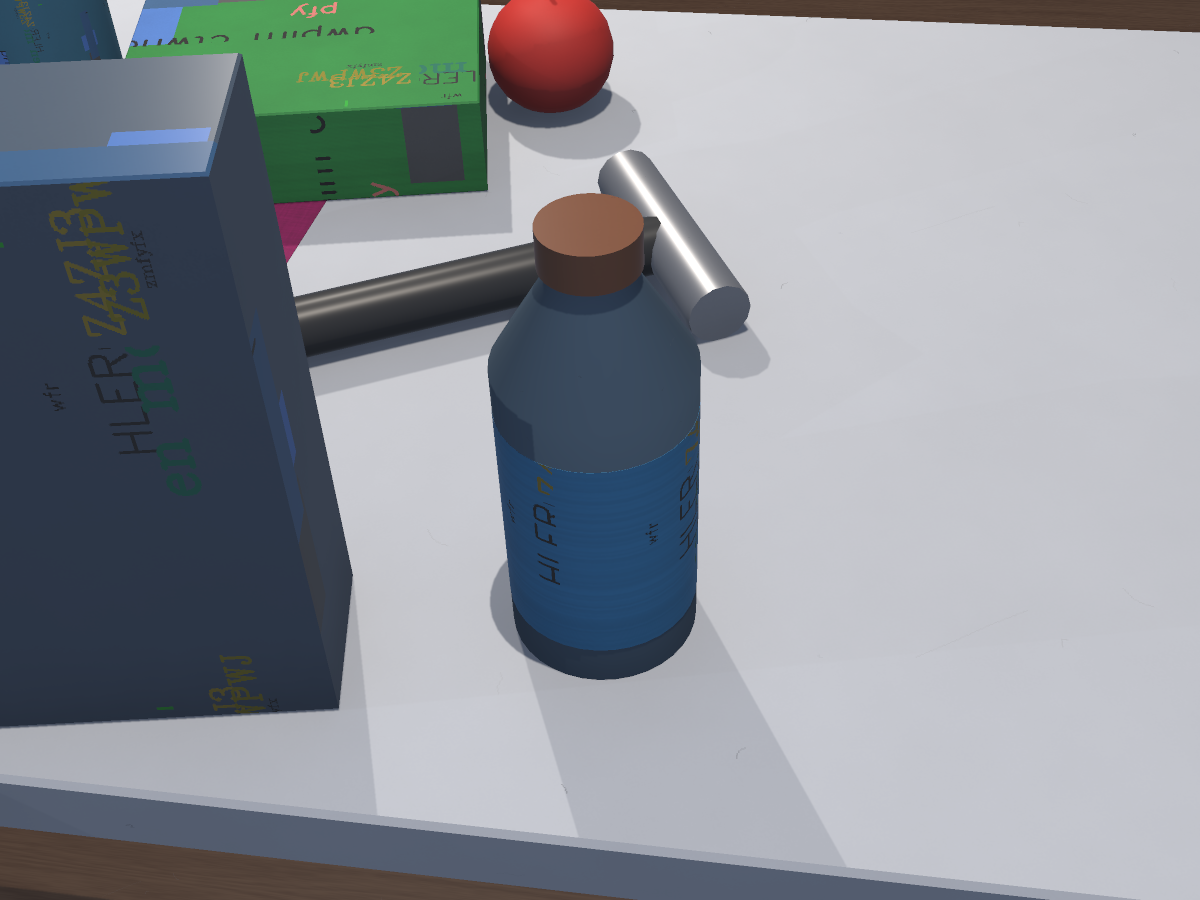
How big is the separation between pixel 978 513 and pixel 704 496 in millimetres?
98

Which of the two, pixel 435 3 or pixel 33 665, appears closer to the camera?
pixel 33 665

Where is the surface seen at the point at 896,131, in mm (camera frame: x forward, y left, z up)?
(725, -144, 155)

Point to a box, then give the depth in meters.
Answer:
(347, 88), 0.677 meters

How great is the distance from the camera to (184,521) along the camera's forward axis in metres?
0.418

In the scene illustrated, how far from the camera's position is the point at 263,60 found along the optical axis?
0.699 meters

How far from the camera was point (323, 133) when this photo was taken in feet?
2.200

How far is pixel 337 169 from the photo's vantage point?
0.684 meters

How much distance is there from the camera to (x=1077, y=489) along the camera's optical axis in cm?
54.2

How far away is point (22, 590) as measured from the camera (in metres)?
0.434

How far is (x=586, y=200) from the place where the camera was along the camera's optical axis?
0.409 metres

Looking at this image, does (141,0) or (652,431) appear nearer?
(652,431)

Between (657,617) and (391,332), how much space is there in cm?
19.8

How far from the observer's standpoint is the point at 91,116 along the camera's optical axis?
0.362 metres

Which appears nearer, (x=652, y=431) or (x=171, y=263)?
(x=171, y=263)

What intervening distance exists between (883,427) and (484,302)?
170 mm

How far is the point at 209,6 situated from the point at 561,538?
16.86 inches

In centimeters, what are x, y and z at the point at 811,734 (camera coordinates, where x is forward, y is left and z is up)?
(46.6, -6.6, -8.9)
